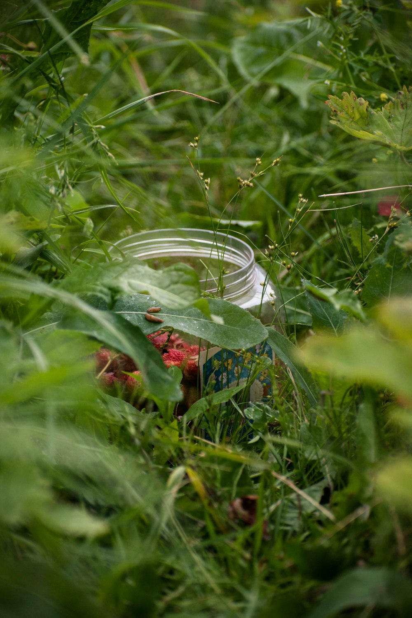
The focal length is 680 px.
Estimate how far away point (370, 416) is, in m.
0.298
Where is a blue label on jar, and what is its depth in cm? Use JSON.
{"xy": [240, 371], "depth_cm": 38.6}
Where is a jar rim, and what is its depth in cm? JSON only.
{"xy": [200, 249], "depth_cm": 42.9}
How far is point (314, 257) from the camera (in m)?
0.477
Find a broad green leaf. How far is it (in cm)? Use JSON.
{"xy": [197, 321], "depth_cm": 35.5}
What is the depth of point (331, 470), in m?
0.309
